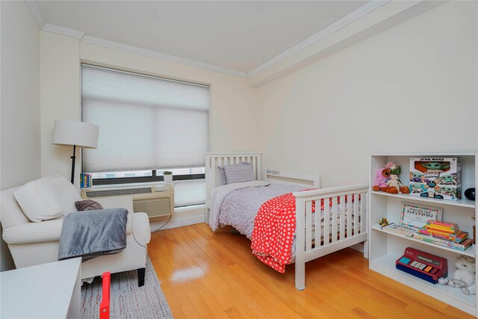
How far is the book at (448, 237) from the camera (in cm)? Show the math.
Endpoints: (432, 237), (468, 234)
Physical size: about 25.5 cm
Apparent size = sqrt((468 - 432)^2 + (237 - 234)^2) = 36 px
Focal length: about 220 px
Distance from the camera = focal length * physical size / apparent size = 220 * 25.5 / 36 = 155.8 cm
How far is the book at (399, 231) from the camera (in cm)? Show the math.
Endpoints: (382, 226), (413, 235)
Physical size: about 27.7 cm
Apparent size = sqrt((413 - 382)^2 + (235 - 226)^2) = 32 px
Distance from the camera = focal length * physical size / apparent size = 220 * 27.7 / 32 = 190.4 cm
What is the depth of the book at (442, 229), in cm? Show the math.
Endpoints: (425, 227), (458, 231)
Physical size: about 24.7 cm
Apparent size = sqrt((458 - 425)^2 + (231 - 227)^2) = 33 px
Distance from the camera = focal length * physical size / apparent size = 220 * 24.7 / 33 = 164.7 cm
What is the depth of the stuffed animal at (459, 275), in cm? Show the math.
Endpoints: (465, 255), (465, 294)
Physical size: about 27.8 cm
Apparent size = 294 - 255 = 39 px
Distance from the camera = focal length * physical size / apparent size = 220 * 27.8 / 39 = 156.8 cm
